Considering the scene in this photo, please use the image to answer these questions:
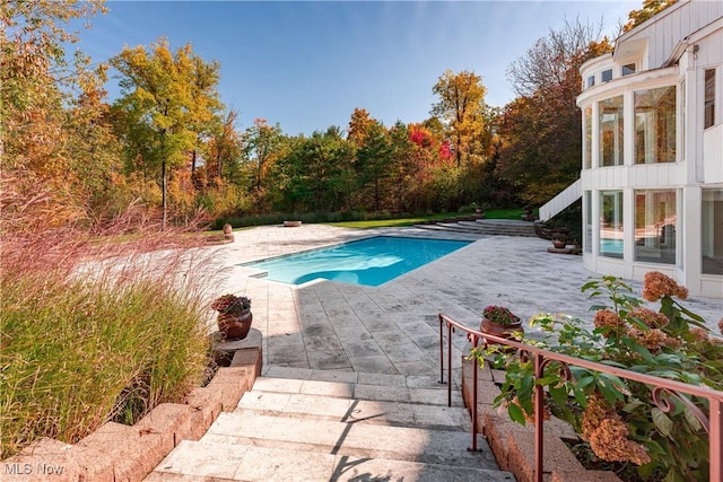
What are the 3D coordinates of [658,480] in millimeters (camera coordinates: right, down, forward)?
(1262, 1019, 1543)

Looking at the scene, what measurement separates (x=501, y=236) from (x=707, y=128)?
1005 cm

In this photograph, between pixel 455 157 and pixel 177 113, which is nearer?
pixel 177 113

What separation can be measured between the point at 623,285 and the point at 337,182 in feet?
78.9

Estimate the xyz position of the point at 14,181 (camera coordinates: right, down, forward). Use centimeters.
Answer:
(-218, -37, 227)

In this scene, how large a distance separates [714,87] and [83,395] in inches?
378

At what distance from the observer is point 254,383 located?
362 cm

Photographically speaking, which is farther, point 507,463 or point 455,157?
point 455,157

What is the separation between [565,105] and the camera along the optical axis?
591 inches

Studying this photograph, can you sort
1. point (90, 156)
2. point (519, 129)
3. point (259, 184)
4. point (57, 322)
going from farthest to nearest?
point (259, 184)
point (519, 129)
point (90, 156)
point (57, 322)

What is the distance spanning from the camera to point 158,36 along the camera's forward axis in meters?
18.6

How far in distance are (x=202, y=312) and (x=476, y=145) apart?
95.0 feet

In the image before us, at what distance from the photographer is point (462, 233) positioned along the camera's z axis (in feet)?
58.7

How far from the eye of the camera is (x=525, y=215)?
19.4 m

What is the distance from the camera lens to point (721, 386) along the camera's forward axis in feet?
4.66

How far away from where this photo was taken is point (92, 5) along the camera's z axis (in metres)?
9.89

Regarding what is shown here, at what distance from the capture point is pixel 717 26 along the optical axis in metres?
6.16

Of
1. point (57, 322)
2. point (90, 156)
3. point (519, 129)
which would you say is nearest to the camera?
point (57, 322)

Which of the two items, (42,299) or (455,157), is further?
(455,157)

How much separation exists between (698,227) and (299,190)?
71.7ft

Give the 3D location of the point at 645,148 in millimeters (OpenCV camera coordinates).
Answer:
(6264, -2042, 7996)

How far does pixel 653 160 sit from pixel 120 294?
986cm

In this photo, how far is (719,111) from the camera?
20.3 feet
